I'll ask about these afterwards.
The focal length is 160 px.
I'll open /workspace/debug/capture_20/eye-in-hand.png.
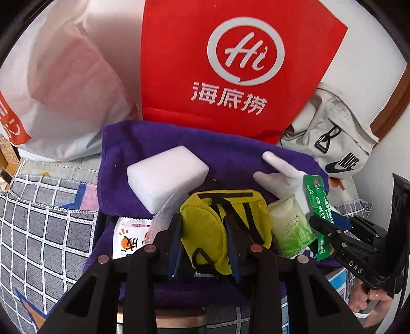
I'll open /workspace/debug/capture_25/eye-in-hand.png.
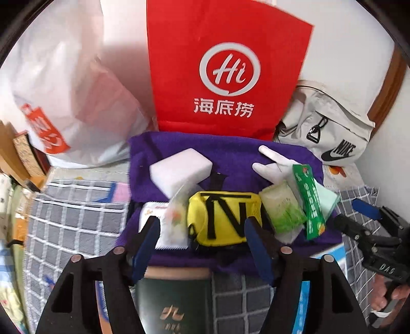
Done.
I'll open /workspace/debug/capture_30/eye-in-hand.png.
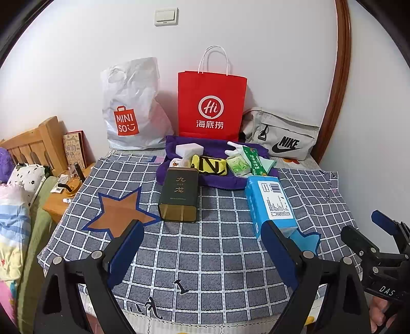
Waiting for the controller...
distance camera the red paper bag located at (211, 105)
It's roughly 0.493 m from the lens.
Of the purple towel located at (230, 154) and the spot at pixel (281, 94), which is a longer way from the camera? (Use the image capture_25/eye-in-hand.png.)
The purple towel located at (230, 154) is the more distant one.
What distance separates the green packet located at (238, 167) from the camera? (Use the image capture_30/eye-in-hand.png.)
The depth is 0.453 m.
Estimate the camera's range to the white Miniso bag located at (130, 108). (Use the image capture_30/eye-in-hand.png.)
Close to 0.409 m.
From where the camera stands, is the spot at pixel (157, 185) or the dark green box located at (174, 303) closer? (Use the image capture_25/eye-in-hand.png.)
The dark green box located at (174, 303) sits closer.
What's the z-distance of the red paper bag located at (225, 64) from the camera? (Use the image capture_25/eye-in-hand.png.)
Roughly 0.171 m from the viewpoint.
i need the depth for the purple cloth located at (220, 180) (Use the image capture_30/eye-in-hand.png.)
About 0.411 m from the camera.
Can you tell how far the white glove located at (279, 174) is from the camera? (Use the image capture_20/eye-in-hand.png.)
About 0.208 m from the camera.
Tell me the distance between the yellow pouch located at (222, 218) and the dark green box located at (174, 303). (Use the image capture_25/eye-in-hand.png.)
Around 0.123 m.
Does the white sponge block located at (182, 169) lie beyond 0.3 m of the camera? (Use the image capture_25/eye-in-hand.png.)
no
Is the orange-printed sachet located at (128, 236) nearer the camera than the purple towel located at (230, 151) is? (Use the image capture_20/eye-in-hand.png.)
yes
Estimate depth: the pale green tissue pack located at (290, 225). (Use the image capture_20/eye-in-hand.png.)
Estimated at 0.166 m.
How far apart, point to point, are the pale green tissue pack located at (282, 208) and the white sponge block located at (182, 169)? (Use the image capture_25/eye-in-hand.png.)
I'd say 0.154 m.
